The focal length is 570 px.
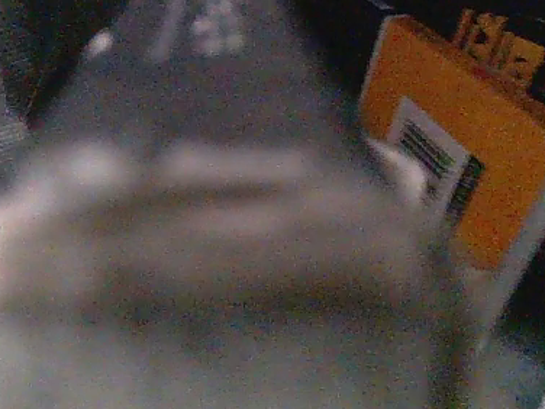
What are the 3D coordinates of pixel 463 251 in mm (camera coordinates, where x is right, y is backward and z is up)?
(48, -148, -12)

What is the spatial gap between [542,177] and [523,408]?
0.225 ft

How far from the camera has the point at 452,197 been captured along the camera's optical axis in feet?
0.484

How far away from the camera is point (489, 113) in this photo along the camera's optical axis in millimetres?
135

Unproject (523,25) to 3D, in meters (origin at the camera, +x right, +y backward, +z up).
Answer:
(0.057, -0.132, 0.041)

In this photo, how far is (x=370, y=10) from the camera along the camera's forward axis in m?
0.167

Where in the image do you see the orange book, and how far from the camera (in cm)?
[463,168], 14.3 cm

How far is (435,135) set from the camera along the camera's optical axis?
15.0 centimetres

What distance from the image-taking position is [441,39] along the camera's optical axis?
0.151m

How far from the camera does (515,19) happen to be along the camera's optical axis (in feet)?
0.438

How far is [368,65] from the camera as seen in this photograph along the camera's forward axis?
0.169 m

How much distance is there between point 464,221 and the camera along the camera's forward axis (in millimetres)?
146
